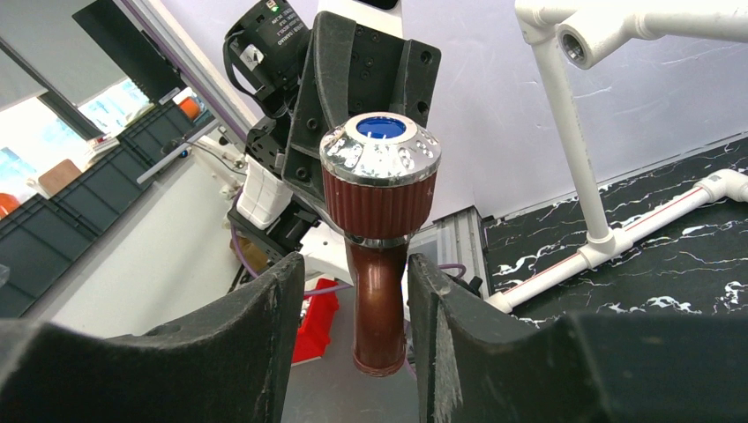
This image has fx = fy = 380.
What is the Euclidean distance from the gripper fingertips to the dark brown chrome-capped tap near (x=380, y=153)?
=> 5 cm
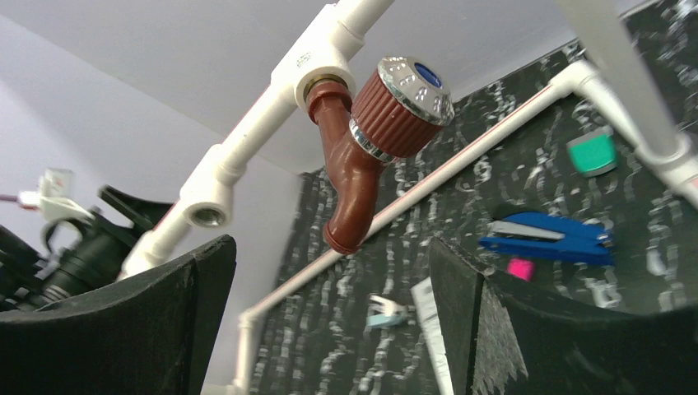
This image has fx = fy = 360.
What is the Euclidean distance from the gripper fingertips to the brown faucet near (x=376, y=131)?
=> 5 cm
